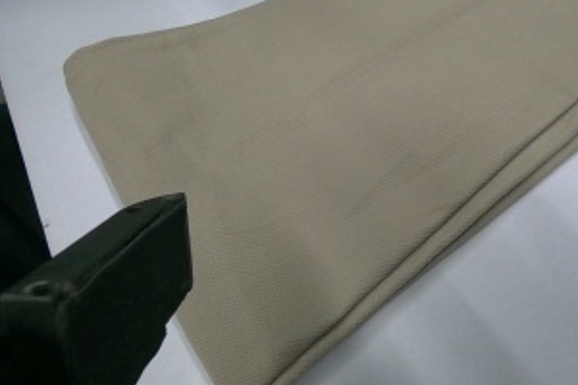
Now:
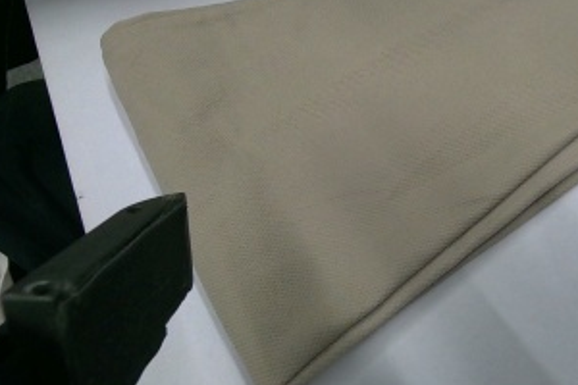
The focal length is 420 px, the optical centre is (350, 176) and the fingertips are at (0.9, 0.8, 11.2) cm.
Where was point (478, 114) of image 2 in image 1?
[435, 126]
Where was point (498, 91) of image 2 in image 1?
[453, 103]
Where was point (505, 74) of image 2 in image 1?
[460, 86]
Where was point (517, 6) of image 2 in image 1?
[470, 20]
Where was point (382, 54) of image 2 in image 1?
[343, 71]
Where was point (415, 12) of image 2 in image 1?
[373, 29]
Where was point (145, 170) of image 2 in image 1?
[112, 195]
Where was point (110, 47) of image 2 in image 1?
[74, 73]
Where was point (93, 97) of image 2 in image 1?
[57, 123]
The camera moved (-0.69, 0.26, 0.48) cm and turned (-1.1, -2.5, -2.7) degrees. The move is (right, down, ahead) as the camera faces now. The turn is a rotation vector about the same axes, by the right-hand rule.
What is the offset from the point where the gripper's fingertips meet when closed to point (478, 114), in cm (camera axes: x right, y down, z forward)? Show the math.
Match in image 1: (435, 126)
Lens distortion: small
Corrected for the turn = (435, 126) rotated by (1.1, 2.5, 2.7) degrees = (457, 122)
Disparity in x = 457 - 478 = -21 px
Pixels from centre = 457 - 350 = 107 px
Depth = (focal length · move right - pixels from centre · move ahead) / disparity = (420 · (-0.69) - 107 · 0.48) / (-21) = (-289.8 - 51.36) / (-21) = -341.16 / (-21) = 16.2 cm
Right of the camera = (x - centre x) · depth / focal length = (478 - 350) · 16.2 / 420 = 4.9 cm
Down from the camera = (y - centre y) · depth / focal length = (114 - 176) · 16.2 / 420 = -2.4 cm
Offset = (right, down, depth) - fingertips = (4.9, -2.4, 16.2) - (0.9, 0.8, 11.2) = (4.0, -3.2, 5.0) cm
Would closing now pinch that exact spot? no
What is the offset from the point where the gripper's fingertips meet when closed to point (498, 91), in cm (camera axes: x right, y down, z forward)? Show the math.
Match in image 1: (453, 103)
Lens distortion: small
Corrected for the turn = (453, 103) rotated by (1.1, 2.5, 2.7) degrees = (477, 99)
Disparity in x = 477 - 498 = -21 px
Pixels from centre = 477 - 350 = 127 px
Depth = (focal length · move right - pixels from centre · move ahead) / disparity = (420 · (-0.69) - 127 · 0.48) / (-21) = (-289.8 - 60.96) / (-21) = -350.76 / (-21) = 16.7 cm
Right of the camera = (x - centre x) · depth / focal length = (498 - 350) · 16.7 / 420 = 5.9 cm
Down from the camera = (y - centre y) · depth / focal length = (91 - 176) · 16.7 / 420 = -3.4 cm
Offset = (right, down, depth) - fingertips = (5.9, -3.4, 16.7) - (0.9, 0.8, 11.2) = (5.0, -4.2, 5.5) cm
Would closing now pinch that exact spot? no
